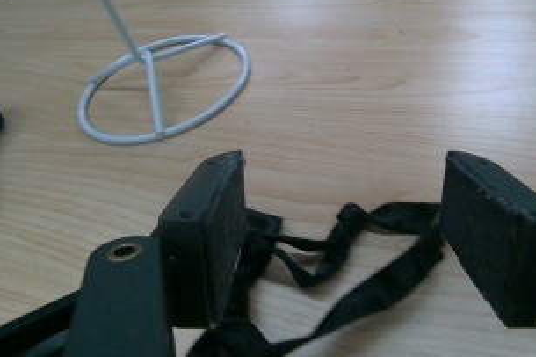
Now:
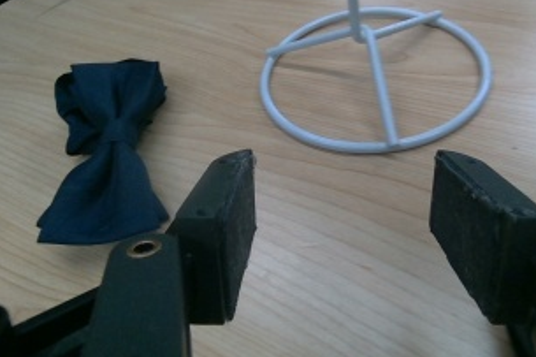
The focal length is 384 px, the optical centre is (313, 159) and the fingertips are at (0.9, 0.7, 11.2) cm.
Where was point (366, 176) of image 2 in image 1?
[140, 158]
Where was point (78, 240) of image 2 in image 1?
out of view
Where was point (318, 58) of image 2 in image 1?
[129, 80]
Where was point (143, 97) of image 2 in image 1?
out of view
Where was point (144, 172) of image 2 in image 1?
out of view
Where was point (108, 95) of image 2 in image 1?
out of view
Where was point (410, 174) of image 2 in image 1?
[172, 152]
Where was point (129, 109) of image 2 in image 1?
out of view
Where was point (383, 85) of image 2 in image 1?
[155, 92]
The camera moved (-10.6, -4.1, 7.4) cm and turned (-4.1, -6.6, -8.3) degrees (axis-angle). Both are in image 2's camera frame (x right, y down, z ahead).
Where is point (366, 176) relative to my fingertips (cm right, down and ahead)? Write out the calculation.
Same point in image 1: (140, 158)
Lens distortion: small
With the camera's turn undone = (140, 158) rotated by (4.1, 6.6, 8.3) degrees = (194, 110)
Parallax in x = 194 − 366 = -172 px
Pixels from centre = 194 − 313 = -119 px
Depth = (focal length × move right − pixels from centre × move ahead) ÷ parallax = (384 × (-10.6) − (-119) × 7.4) ÷ (-172) = (-4070.4 − (-880.6)) ÷ (-172) = -3189.8 ÷ (-172) = 18.5 cm
Right of the camera = (x − centre x) × depth ÷ focal length = (366 − 313) × 18.5 ÷ 384 = 2.6 cm
Down from the camera = (y − centre y) × depth ÷ focal length = (176 − 159) × 18.5 ÷ 384 = 0.8 cm
Offset = (right, down, depth) − fingertips = (2.6, 0.8, 18.5) − (0.9, 0.7, 11.2) = (1.7, 0.1, 7.3) cm
Between the fingers? no
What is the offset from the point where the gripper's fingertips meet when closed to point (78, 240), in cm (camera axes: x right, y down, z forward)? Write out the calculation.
Same point in image 1: out of view, so can't triangulate
Estimated depth ≈ 16.4 cm
Right of the camera ≈ -10.2 cm
Down from the camera ≈ 3.5 cm
Offset = (right, down, depth) − fingertips = (-10.2, 3.5, 16.4) − (0.9, 0.7, 11.2) = (-11.1, 2.8, 5.2) cm
Between the fingers? no
